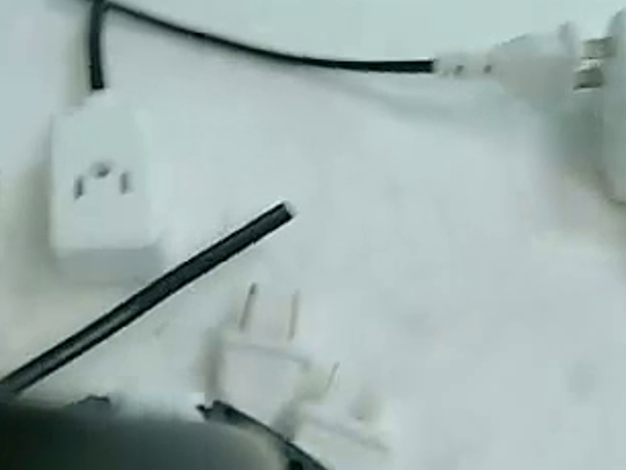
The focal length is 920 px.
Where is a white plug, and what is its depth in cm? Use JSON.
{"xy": [105, 233], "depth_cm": 23.5}
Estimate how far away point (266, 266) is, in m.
0.248
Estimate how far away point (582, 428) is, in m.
0.223
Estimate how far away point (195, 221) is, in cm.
25.7
